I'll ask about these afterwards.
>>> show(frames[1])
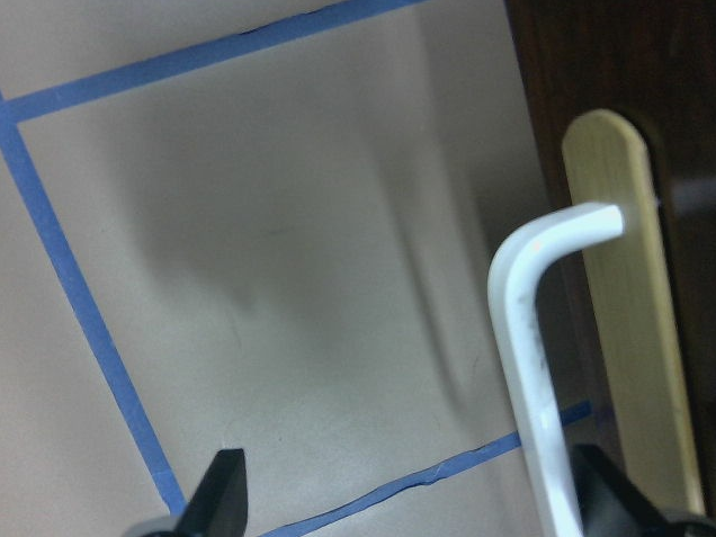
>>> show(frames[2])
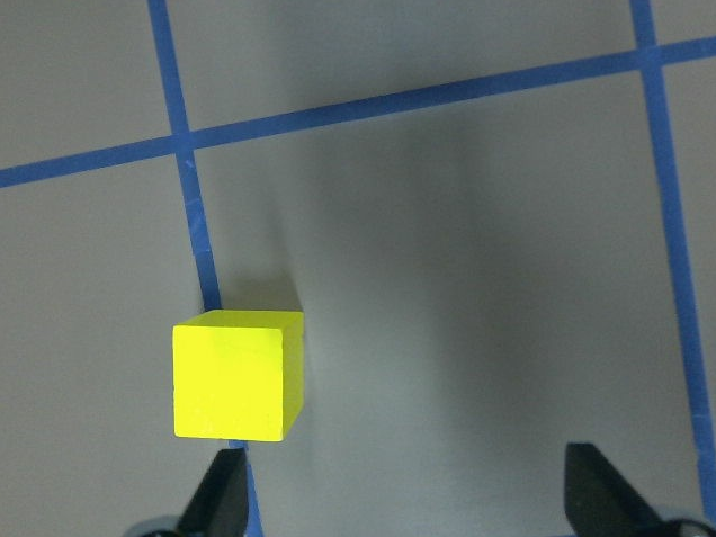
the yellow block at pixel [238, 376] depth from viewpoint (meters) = 0.228
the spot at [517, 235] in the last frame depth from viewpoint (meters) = 0.263
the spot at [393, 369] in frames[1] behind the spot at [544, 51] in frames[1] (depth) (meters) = 0.118
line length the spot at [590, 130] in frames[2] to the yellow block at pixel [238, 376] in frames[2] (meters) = 0.205
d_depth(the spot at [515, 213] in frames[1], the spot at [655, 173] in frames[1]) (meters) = 0.139
